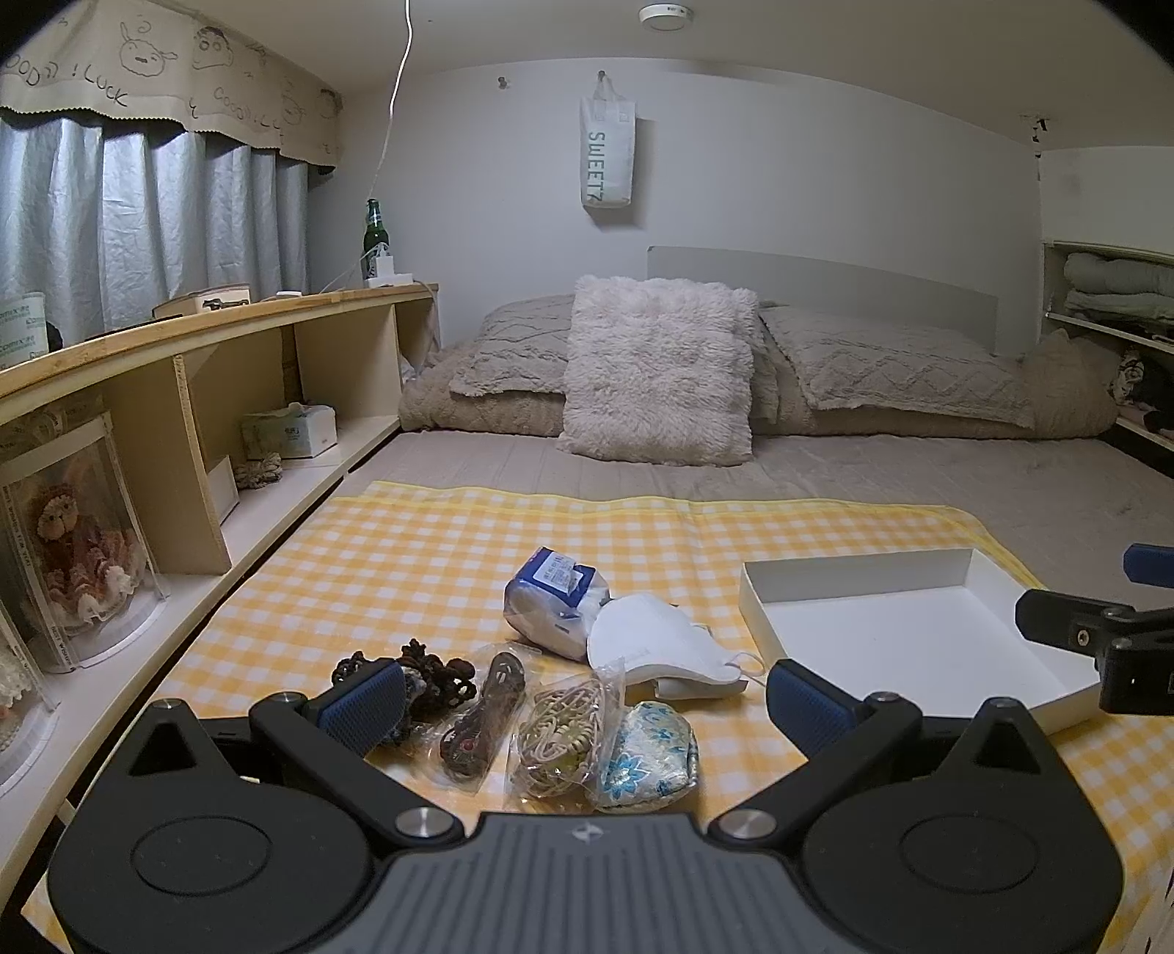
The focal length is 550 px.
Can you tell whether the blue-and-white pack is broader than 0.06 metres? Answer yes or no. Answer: yes
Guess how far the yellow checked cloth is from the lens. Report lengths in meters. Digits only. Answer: 0.612
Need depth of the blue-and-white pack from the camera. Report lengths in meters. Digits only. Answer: 0.472
